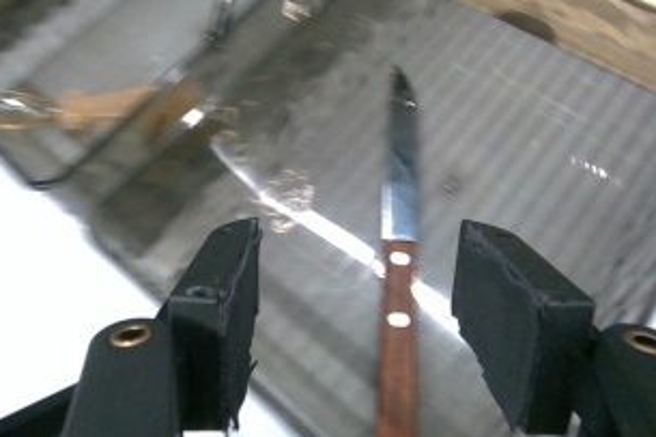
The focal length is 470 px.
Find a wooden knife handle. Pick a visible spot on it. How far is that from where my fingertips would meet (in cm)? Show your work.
Where the fingertips would meet: pixel (348, 255), depth: about 11.2 cm
Wooden knife handle: pixel (398, 384), depth: about 19.4 cm
Forward = object depth - fingertip depth = 19.4 - 11.2 = 8.2 cm
Right of the fingertips: about 2.8 cm
Down from the fingertips: about 6.0 cm
Distance = sqrt(forward^2 + right^2 + down^2) = sqrt(8.2^2 + 2.8^2 + 6.0^2) = 10.5 cm
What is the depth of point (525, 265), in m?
0.079
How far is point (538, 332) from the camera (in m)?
0.069
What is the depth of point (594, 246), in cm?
21.2
